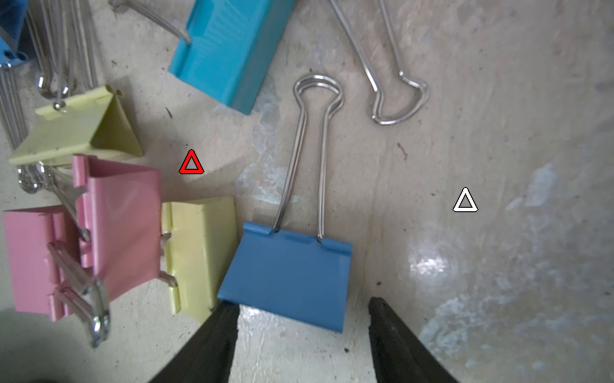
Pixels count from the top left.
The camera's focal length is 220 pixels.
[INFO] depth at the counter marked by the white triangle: 90 millimetres.
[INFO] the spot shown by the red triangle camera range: 113 millimetres.
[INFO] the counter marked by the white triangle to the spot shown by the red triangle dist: 129 millimetres.
